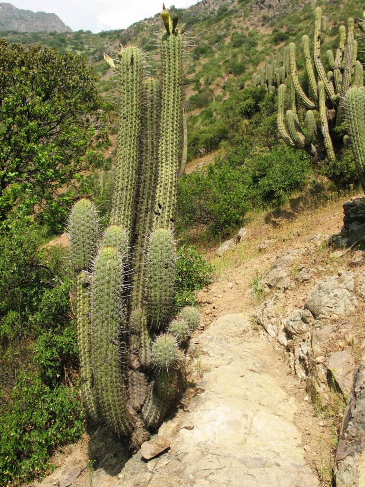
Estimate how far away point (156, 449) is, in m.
3.514
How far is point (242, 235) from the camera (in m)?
9.133
